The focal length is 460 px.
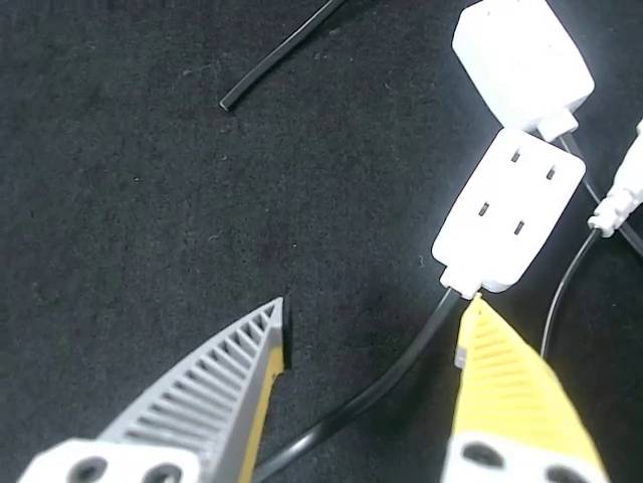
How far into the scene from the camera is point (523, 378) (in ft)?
0.320

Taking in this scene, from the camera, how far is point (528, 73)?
16.1 cm

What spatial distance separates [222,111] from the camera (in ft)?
0.648

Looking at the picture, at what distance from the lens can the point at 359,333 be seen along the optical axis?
163 mm

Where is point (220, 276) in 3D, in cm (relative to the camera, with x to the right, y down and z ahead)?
(-3.5, 1.5, 17.6)

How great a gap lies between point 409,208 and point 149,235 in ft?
0.341

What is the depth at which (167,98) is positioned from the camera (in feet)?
0.668

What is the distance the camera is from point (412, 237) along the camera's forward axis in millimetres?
170

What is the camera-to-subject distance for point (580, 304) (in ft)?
0.509

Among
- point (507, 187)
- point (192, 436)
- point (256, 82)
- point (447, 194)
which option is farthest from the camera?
point (256, 82)

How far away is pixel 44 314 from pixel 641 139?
0.747ft

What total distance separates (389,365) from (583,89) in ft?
0.383

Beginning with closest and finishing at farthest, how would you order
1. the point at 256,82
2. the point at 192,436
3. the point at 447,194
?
the point at 192,436 < the point at 447,194 < the point at 256,82

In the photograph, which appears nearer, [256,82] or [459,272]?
[459,272]

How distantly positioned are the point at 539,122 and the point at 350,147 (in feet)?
0.225

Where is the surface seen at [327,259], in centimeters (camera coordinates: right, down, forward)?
(0.6, 0.9, 17.2)

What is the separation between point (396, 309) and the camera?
16.3 cm

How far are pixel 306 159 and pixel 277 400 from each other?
9.2 cm

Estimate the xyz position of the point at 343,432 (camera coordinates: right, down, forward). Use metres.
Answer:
(0.011, 0.066, 0.154)

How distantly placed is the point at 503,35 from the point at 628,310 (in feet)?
0.341

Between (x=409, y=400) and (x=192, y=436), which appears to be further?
(x=409, y=400)

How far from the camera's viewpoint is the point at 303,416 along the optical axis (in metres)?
0.157
